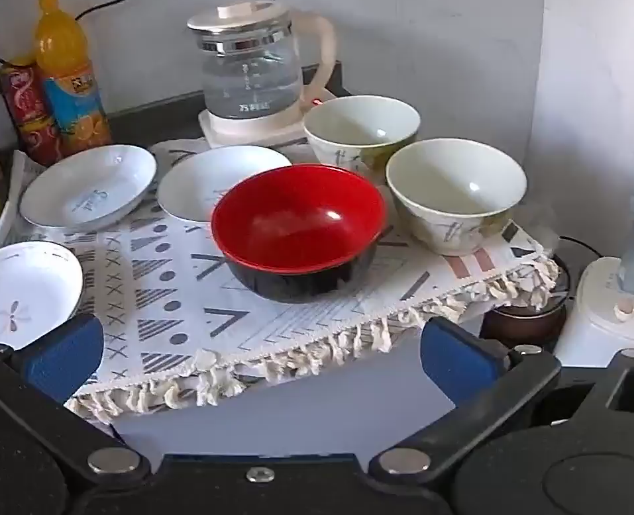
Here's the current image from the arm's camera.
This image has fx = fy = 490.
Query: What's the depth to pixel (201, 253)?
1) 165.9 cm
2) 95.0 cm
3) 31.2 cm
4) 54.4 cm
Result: 4
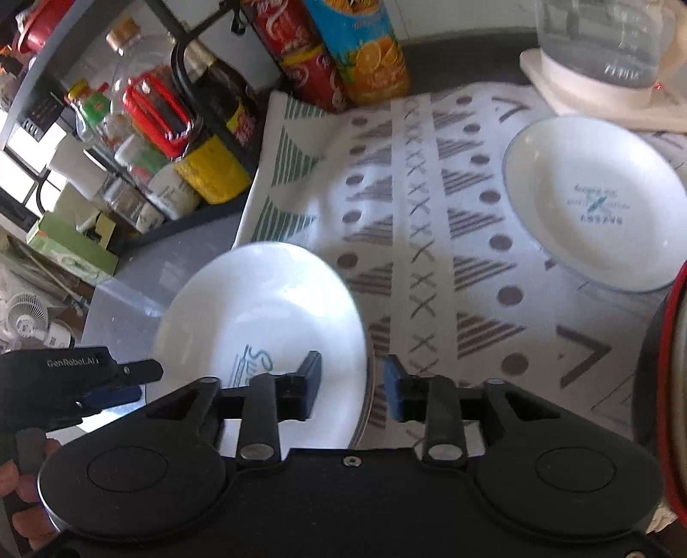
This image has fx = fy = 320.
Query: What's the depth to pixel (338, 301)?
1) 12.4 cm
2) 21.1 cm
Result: 2
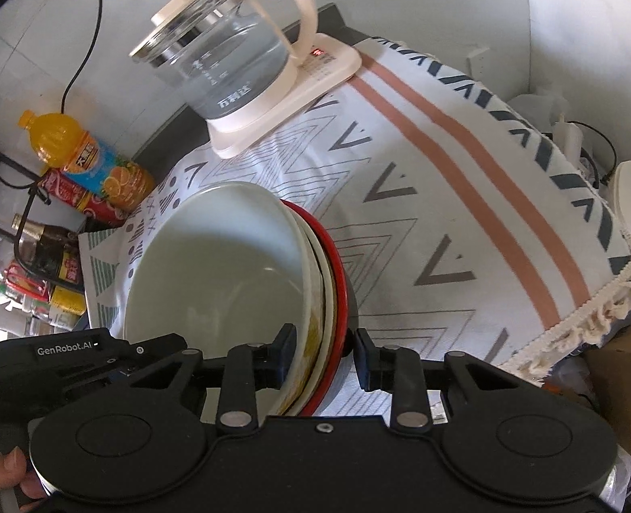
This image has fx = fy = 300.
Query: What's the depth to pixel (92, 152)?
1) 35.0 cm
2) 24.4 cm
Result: 1
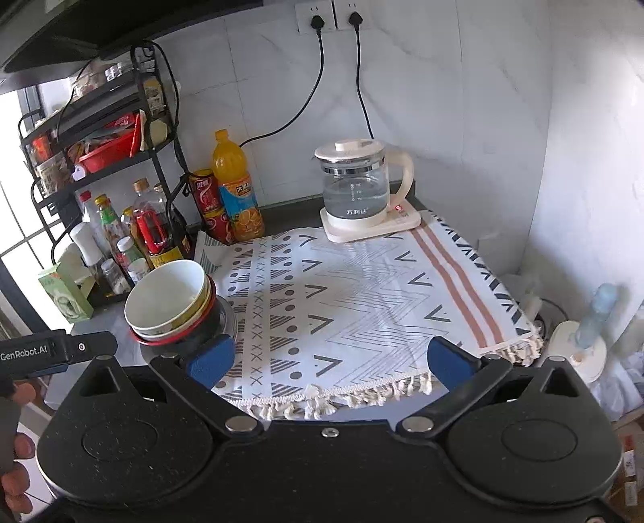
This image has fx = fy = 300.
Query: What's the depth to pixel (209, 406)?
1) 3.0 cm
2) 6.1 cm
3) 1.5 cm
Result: 2
